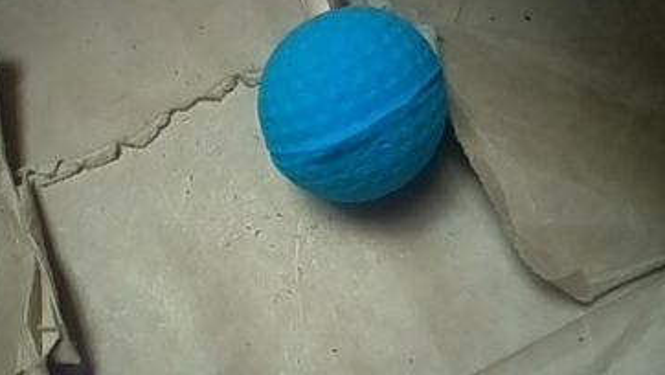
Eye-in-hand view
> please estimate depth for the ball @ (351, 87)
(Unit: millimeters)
I'd estimate 115 mm.
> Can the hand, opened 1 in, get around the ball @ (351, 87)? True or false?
false
